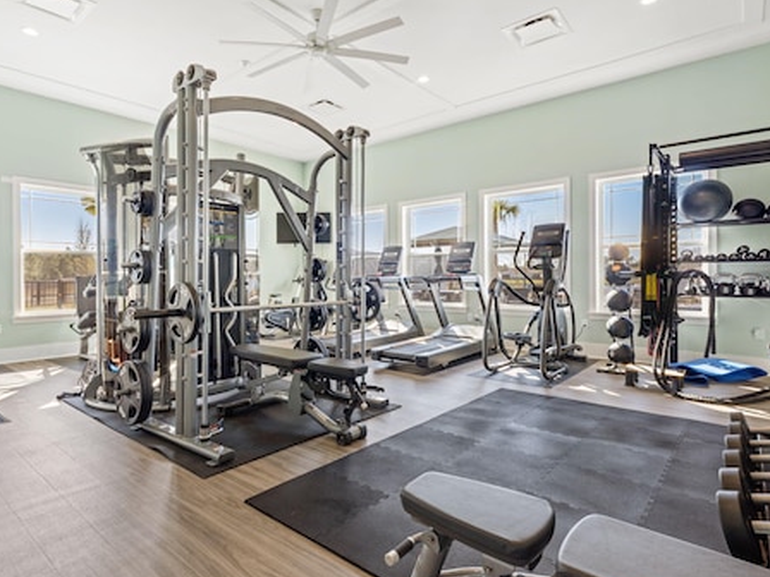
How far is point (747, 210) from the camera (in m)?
4.930
